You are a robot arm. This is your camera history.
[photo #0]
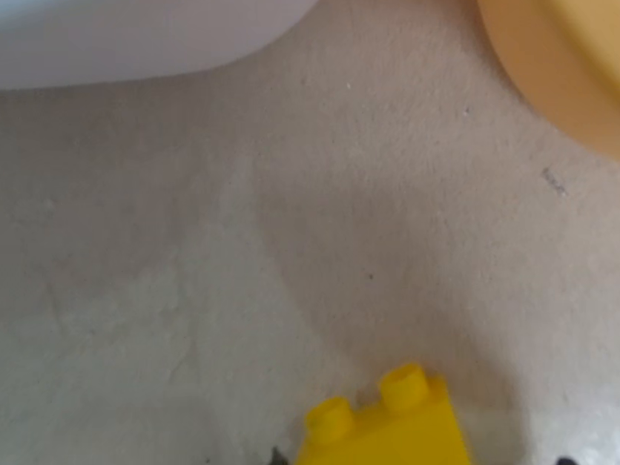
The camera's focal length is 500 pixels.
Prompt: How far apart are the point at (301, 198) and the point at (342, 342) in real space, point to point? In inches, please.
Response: Around 1.2 inches

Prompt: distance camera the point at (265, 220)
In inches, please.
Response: Around 4.4 inches

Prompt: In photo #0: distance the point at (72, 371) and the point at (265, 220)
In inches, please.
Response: Around 2.0 inches

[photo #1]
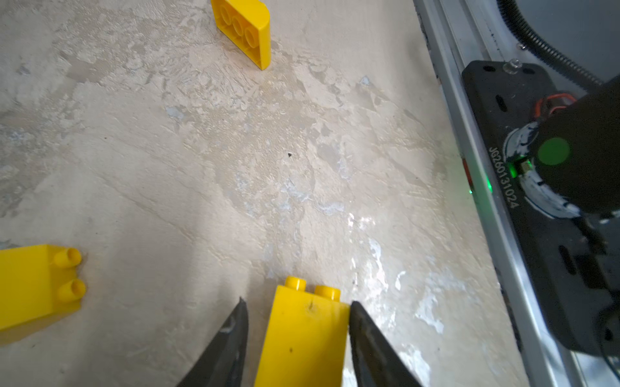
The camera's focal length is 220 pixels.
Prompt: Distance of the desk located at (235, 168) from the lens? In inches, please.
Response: Around 5.7 inches

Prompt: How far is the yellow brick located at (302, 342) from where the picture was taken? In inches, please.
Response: Around 3.3 inches

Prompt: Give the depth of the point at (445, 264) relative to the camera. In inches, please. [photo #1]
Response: Around 5.1 inches

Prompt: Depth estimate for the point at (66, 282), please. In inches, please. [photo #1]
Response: Around 4.2 inches

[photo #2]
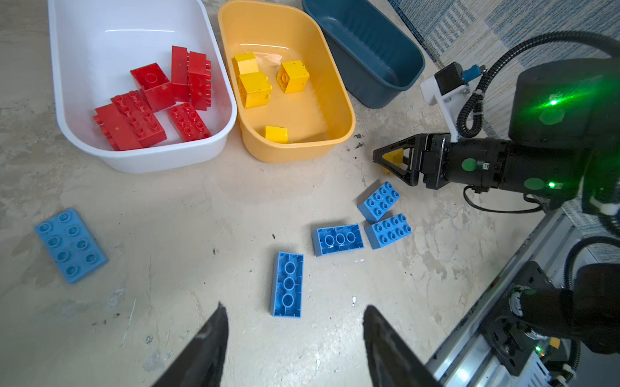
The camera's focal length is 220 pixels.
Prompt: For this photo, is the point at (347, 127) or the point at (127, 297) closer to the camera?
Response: The point at (127, 297)

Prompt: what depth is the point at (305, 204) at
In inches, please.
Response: Around 12.6 inches

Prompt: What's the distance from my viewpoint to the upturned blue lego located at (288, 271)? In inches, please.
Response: Around 10.5 inches

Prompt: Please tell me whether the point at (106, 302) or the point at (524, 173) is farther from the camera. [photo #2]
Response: The point at (524, 173)

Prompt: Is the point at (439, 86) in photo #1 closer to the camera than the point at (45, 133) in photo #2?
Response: Yep

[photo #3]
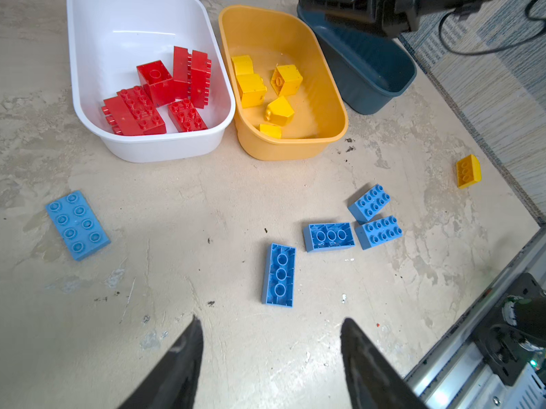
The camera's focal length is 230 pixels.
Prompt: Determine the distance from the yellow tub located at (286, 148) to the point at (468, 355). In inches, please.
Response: Around 14.7 inches

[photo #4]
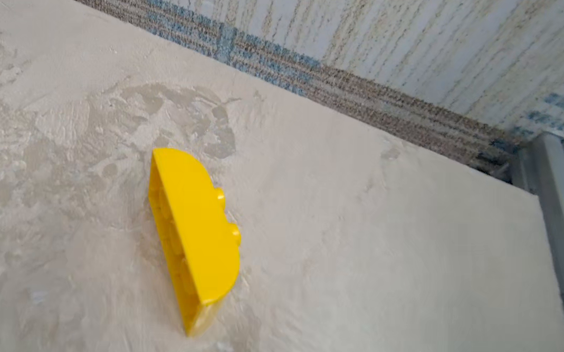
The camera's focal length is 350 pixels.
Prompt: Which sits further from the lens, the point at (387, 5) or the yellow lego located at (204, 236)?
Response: The point at (387, 5)

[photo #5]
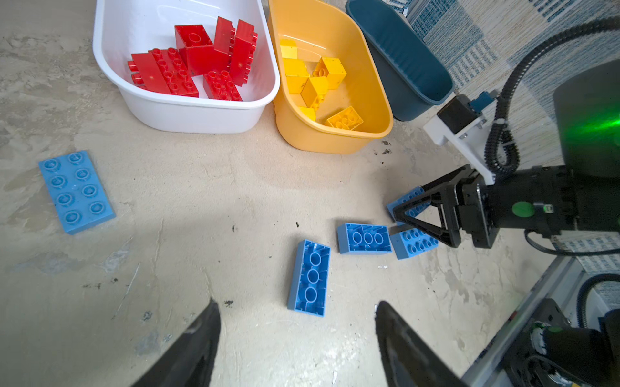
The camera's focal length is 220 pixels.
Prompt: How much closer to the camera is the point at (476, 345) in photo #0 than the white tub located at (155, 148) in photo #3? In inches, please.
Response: 5.8 inches

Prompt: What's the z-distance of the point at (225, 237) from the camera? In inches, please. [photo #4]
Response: Around 4.9 inches

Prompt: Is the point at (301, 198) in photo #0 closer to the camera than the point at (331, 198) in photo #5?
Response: Yep

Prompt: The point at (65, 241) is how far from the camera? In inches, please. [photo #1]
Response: Around 4.7 inches

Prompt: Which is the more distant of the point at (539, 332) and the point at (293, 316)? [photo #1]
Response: The point at (539, 332)

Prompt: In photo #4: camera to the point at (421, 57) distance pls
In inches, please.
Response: Around 11.2 inches

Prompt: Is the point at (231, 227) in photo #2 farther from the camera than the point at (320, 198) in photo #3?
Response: Nope

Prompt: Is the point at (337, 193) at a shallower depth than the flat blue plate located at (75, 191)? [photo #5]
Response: Nope

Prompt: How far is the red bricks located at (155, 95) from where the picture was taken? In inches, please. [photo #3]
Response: Around 11.5 inches

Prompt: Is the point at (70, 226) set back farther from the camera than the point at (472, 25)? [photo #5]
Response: Nope

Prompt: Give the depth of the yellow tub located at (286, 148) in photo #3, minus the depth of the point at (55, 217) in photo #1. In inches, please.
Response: 6.9 inches

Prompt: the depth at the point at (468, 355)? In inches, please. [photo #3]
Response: Around 13.0 inches

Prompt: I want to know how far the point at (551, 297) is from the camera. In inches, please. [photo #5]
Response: Around 15.3 inches

